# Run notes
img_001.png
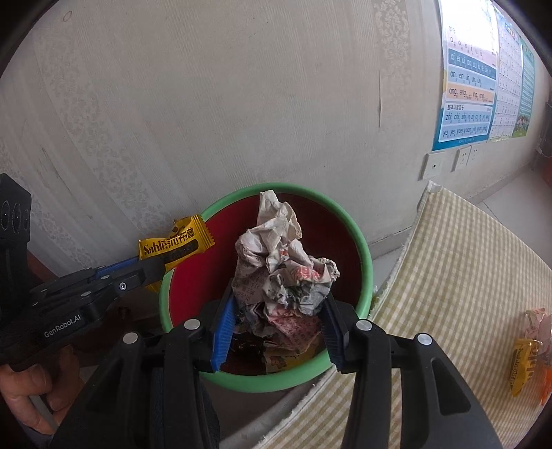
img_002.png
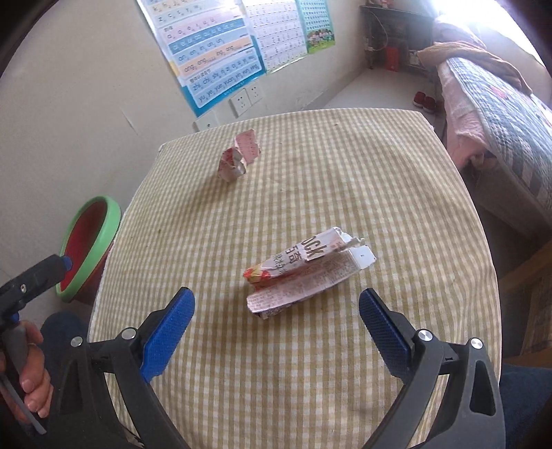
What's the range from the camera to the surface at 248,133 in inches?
Roughly 10.4 inches
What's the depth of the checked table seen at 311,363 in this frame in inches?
Roughly 5.9 inches
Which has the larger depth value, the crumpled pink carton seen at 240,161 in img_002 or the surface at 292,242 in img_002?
The crumpled pink carton seen at 240,161 in img_002
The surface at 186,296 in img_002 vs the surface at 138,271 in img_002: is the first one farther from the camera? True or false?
False
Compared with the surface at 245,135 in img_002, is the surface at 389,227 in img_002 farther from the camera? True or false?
False
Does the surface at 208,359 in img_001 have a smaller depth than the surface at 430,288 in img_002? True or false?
True
